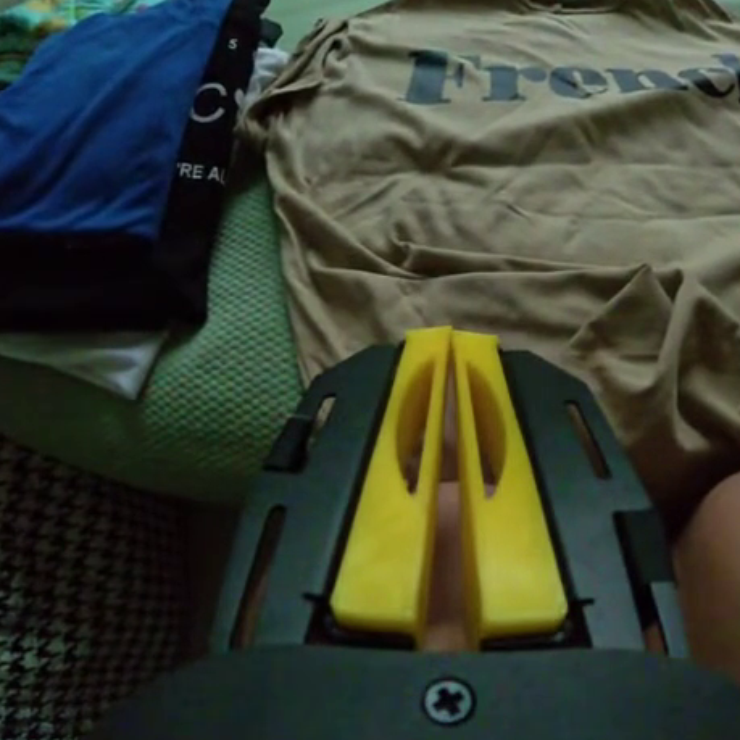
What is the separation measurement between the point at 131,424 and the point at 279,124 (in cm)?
38.7

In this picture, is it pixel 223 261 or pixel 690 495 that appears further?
pixel 223 261

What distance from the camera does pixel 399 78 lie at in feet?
1.774

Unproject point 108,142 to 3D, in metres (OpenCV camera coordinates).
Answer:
(-0.311, -0.253, 0.445)

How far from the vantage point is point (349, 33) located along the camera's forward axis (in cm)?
62.4

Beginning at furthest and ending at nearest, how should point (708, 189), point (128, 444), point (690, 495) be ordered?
1. point (128, 444)
2. point (708, 189)
3. point (690, 495)

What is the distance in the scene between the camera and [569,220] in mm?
399

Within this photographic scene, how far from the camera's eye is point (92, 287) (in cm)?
44.7

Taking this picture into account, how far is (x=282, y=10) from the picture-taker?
2.732 feet

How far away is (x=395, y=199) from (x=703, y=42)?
59.7 centimetres

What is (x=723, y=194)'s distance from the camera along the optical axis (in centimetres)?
37.1

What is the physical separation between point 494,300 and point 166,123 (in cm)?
41.6

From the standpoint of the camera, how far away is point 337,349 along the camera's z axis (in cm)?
41.0

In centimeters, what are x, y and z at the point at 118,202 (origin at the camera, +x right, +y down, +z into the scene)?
(-28.0, -17.7, 44.1)

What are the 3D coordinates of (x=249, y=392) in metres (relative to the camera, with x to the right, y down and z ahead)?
(-0.117, 0.021, 0.434)

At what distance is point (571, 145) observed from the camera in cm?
43.3

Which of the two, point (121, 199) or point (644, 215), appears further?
point (121, 199)

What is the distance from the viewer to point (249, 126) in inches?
19.58

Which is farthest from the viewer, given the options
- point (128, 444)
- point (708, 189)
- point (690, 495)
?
point (128, 444)

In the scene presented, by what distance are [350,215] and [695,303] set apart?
0.346 meters

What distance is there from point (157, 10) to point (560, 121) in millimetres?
591

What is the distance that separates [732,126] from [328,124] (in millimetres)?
513
